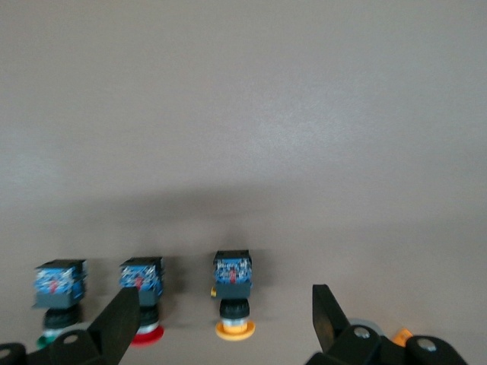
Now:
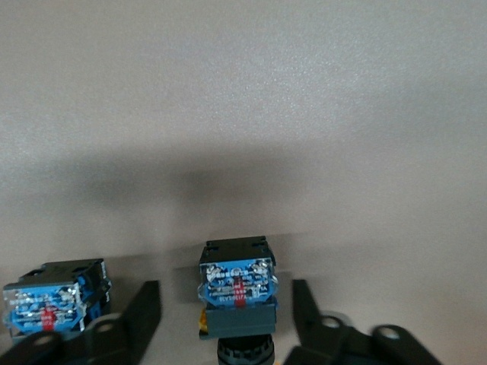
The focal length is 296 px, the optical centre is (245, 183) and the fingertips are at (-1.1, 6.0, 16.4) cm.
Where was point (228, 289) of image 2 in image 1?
[227, 273]
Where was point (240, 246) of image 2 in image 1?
[234, 253]
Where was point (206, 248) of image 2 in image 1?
[217, 253]
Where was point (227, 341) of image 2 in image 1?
[225, 301]
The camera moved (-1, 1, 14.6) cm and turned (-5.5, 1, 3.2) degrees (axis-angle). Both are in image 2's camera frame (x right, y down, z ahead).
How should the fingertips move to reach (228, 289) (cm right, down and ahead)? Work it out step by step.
Same point in image 1: (227, 273)
Lens distortion: small
Corrected for the turn = (227, 273) rotated by (5.5, -1, -3.2) degrees = (226, 244)
Disparity in y = 244 - 289 = -45 px
Pixels from centre = 244 - 183 = 61 px
Depth = (focal length * move down - pixels from centre * move ahead) / disparity = (296 * 1 - 61 * 14.6) / (-45) = (296 - 890.6) / (-45) = -594.6 / (-45) = 13.2 cm
Right of the camera = (x - centre x) * depth / focal length = (228 - 245) * 13.2 / 296 = -0.8 cm
Down from the camera = (y - centre y) * depth / focal length = (289 - 183) * 13.2 / 296 = 4.7 cm
From the fingertips = (right, down, depth) - fingertips = (-0.8, 4.7, 13.2) - (-1.1, 6.0, 16.4) = (0.3, -1.3, -3.2) cm
Between the fingers? maybe
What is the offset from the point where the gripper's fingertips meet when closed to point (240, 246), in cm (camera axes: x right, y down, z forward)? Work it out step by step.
Same point in image 1: (234, 253)
Lens distortion: small
Corrected for the turn = (234, 253) rotated by (5.5, -1, -3.2) degrees = (232, 224)
Disparity in y = 224 - 246 = -22 px
Pixels from centre = 224 - 183 = 41 px
Depth = (focal length * move down - pixels from centre * move ahead) / disparity = (296 * 1 - 41 * 14.6) / (-22) = (296 - 598.6) / (-22) = -302.6 / (-22) = 13.8 cm
Right of the camera = (x - centre x) * depth / focal length = (240 - 245) * 13.8 / 296 = -0.2 cm
Down from the camera = (y - centre y) * depth / focal length = (246 - 183) * 13.8 / 296 = 2.9 cm
From the fingertips = (right, down, depth) - fingertips = (-0.2, 2.9, 13.8) - (-1.1, 6.0, 16.4) = (0.9, -3.1, -2.6) cm
Between the fingers? no
